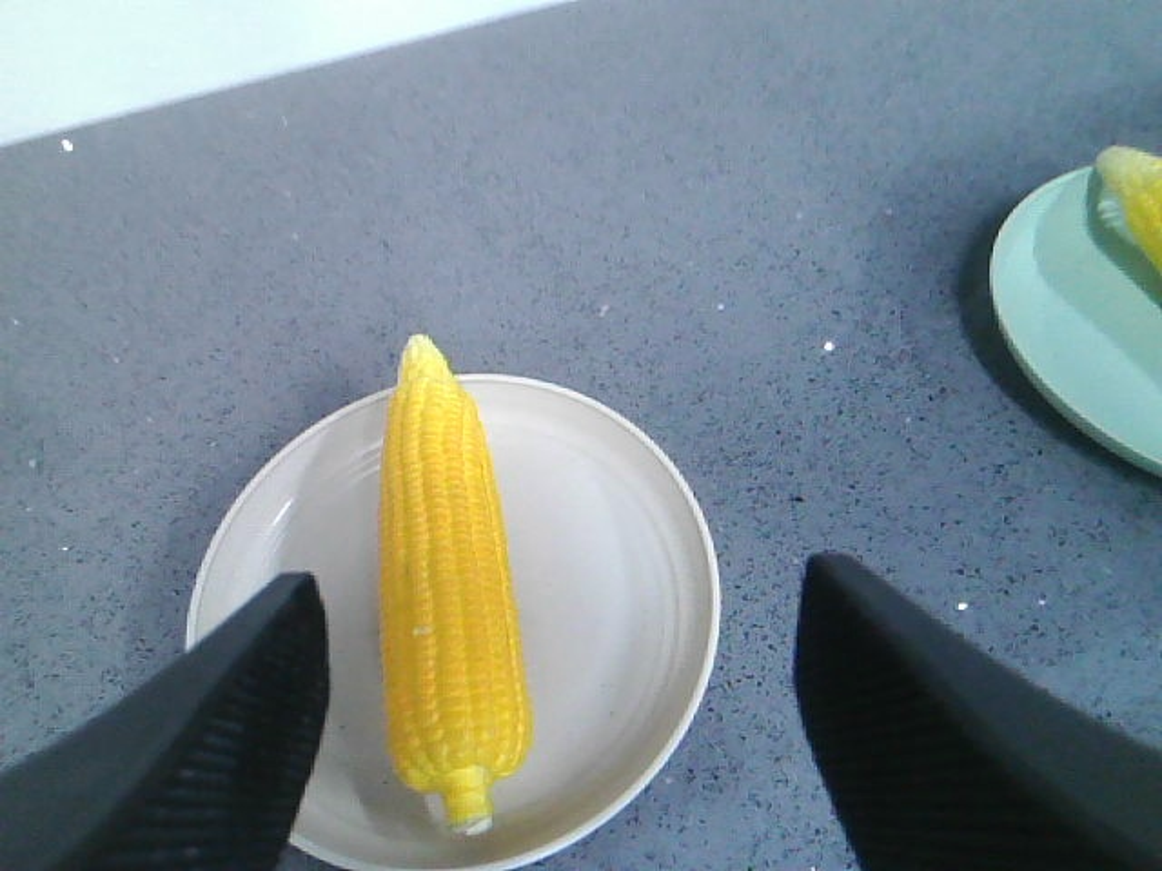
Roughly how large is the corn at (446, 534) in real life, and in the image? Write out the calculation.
Real size ≈ 18.8 cm
Endpoints: (433, 344), (467, 831)
Size in the image = √((467 - 433)² + (831 - 344)²) = 488 px
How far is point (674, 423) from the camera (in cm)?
40.7
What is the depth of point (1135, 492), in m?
0.37
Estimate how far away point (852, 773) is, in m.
0.10
